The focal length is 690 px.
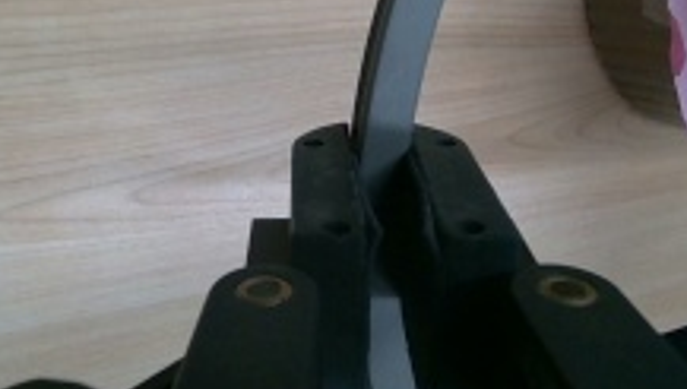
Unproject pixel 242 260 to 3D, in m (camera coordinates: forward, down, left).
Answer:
(0.300, 0.029, 0.045)

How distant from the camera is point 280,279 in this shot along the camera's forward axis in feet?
0.249

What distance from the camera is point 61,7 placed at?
0.242 meters

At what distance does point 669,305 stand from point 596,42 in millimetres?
183

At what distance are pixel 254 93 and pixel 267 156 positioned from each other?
0.092 feet

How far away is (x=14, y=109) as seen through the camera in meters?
0.244

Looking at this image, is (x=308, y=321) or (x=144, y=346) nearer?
(x=308, y=321)

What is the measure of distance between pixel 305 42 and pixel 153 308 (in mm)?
129

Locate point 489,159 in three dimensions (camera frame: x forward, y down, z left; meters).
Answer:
(0.350, -0.018, -0.073)

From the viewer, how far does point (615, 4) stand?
342 millimetres

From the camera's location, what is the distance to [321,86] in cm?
29.8

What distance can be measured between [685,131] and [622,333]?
15.27 inches

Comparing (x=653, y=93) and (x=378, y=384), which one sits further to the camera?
(x=653, y=93)

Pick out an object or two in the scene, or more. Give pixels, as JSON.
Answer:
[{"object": "band", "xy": [390, 124]}]

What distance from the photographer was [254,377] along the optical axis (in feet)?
0.204

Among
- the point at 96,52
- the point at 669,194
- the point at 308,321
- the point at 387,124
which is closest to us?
the point at 308,321

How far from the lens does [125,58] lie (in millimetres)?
257

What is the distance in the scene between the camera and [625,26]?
1.127 feet
